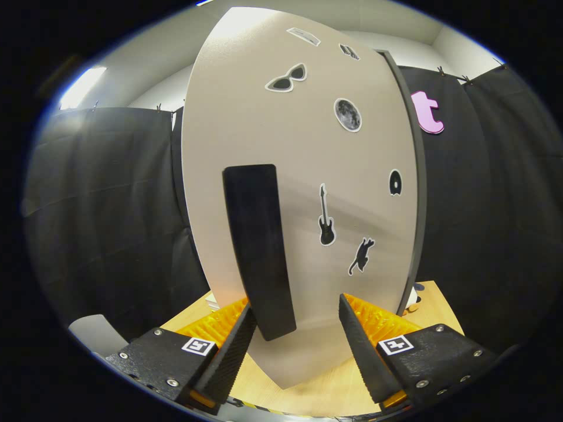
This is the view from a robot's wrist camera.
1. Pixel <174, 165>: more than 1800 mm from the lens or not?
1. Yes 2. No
2
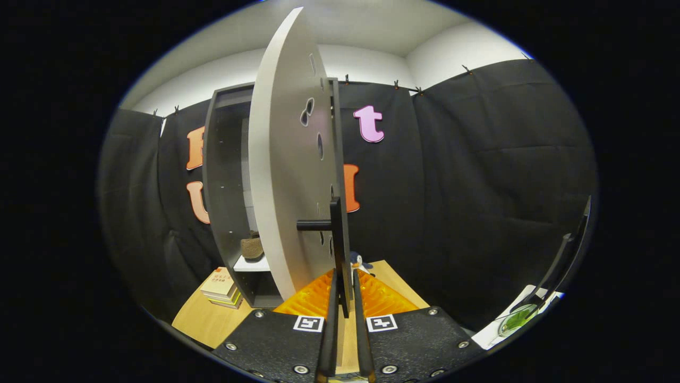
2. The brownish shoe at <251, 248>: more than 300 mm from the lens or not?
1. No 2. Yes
2
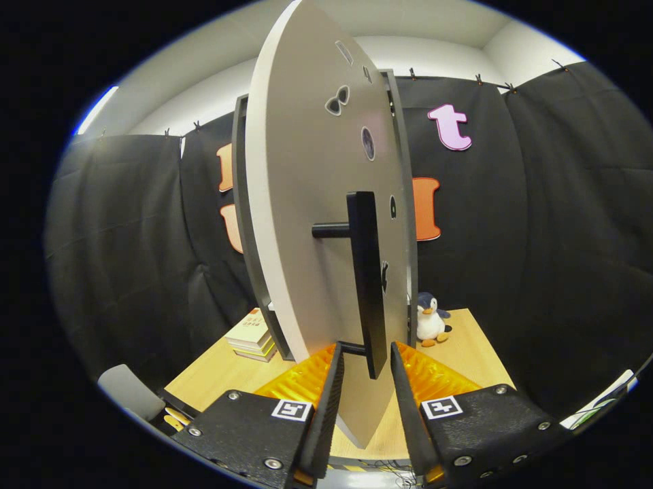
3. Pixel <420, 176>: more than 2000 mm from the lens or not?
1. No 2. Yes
1
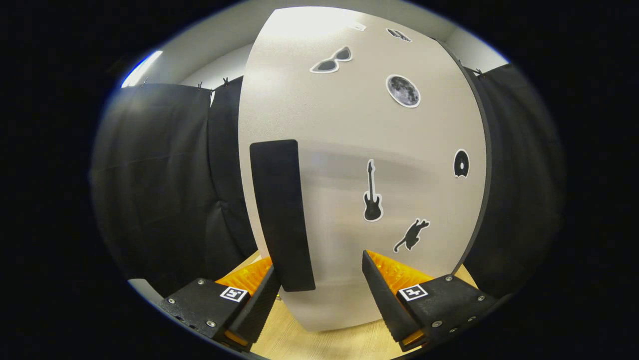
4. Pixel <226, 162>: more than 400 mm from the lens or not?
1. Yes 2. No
1
